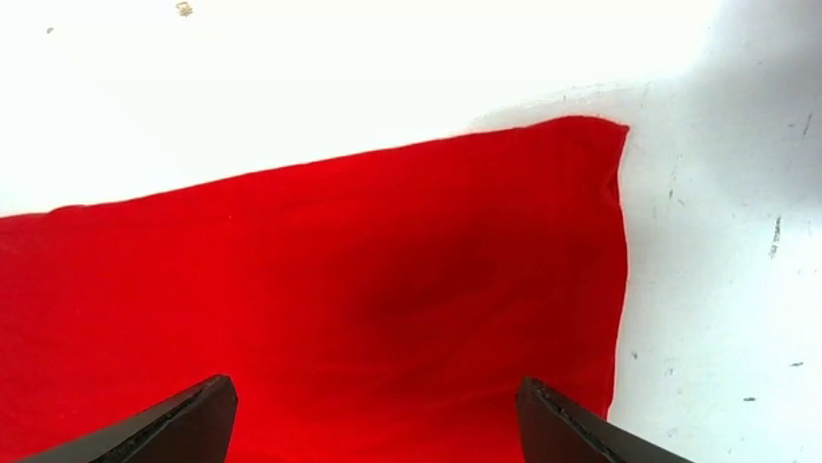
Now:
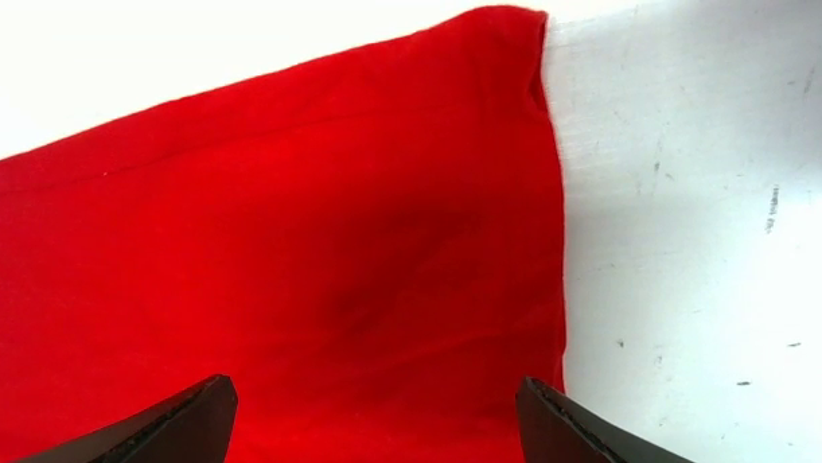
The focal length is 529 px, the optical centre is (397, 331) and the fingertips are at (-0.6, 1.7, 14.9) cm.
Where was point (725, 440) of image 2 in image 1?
[732, 454]
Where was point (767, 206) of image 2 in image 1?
[771, 234]
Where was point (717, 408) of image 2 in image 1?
[725, 422]
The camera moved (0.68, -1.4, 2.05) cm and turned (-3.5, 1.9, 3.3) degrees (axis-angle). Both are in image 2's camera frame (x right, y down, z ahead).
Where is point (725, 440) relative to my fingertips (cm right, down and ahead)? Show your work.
Match in image 1: (732, 454)
Lens distortion: small
With the camera's turn undone = (732, 454) rotated by (3.5, -1.9, -3.3) degrees = (710, 400)
Shift in y = 400 - 440 = -40 px
Pixels from centre = 400 - 331 = 69 px
Depth = (focal length × move down - pixels from centre × move ahead) / shift = (529 × (-1.4) - 69 × 2.05) / (-40) = (-740.6 - 141.45) / (-40) = -882.05 / (-40) = 22.1 cm
Right of the camera ≈ 13.9 cm
Down from the camera ≈ 4.6 cm
Offset = (right, down, depth) - fingertips = (13.9, 4.6, 22.1) - (-0.6, 1.7, 14.9) = (14.5, 2.9, 7.2) cm
Between the fingers? no
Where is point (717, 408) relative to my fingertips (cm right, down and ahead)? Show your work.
Match in image 1: (725, 422)
Lens distortion: small
With the camera's turn undone = (725, 422) rotated by (3.5, -1.9, -3.3) degrees = (703, 370)
Shift in y = 370 - 408 = -38 px
Pixels from centre = 370 - 331 = 39 px
Depth = (focal length × move down - pixels from centre × move ahead) / shift = (529 × (-1.4) - 39 × 2.05) / (-38) = (-740.6 - 79.95) / (-38) = -820.55 / (-38) = 21.6 cm
Right of the camera ≈ 13.3 cm
Down from the camera ≈ 3.2 cm
Offset = (right, down, depth) - fingertips = (13.3, 3.2, 21.6) - (-0.6, 1.7, 14.9) = (13.9, 1.5, 6.7) cm
Between the fingers? no
